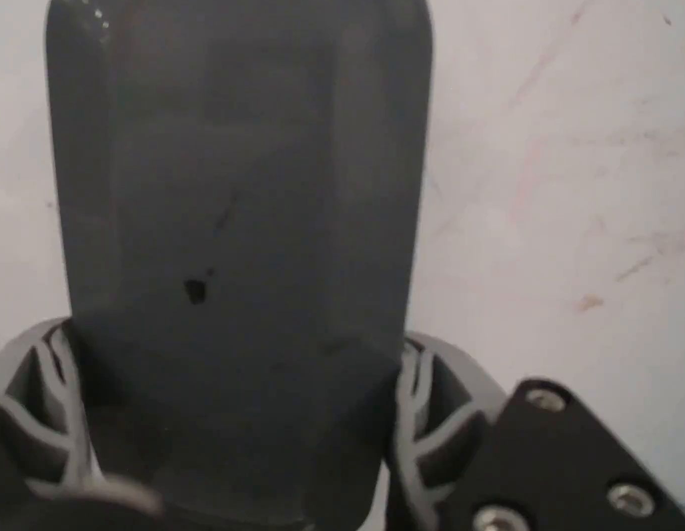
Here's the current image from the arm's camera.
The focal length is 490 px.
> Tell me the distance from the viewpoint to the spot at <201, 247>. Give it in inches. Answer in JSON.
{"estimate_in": 3.1}
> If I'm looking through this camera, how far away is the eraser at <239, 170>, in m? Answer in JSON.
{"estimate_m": 0.072}
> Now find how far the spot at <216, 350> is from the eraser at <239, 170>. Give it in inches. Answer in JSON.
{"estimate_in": 1.3}
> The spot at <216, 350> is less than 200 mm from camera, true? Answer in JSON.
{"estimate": true}
